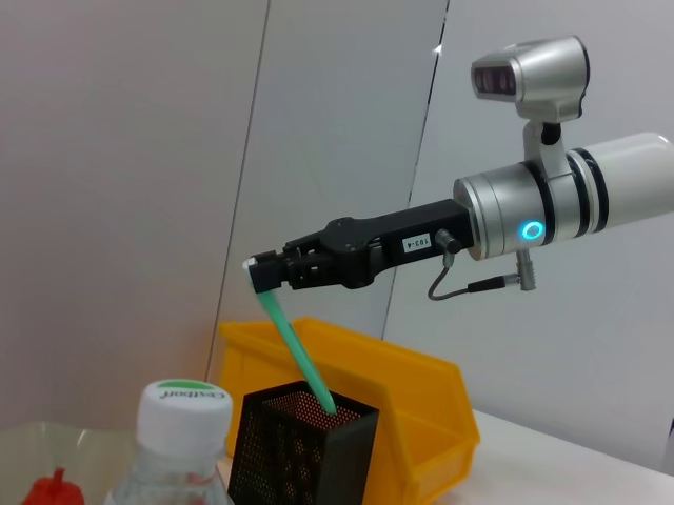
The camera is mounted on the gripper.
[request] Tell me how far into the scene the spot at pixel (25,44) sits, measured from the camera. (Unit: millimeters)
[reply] 405
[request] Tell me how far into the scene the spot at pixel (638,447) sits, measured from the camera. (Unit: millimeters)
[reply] 840
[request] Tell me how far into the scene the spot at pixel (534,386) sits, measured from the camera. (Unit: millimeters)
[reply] 896
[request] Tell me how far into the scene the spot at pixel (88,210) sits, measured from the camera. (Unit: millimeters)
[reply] 471
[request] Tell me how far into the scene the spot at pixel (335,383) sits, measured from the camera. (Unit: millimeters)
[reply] 515
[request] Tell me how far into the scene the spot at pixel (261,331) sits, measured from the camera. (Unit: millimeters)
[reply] 625
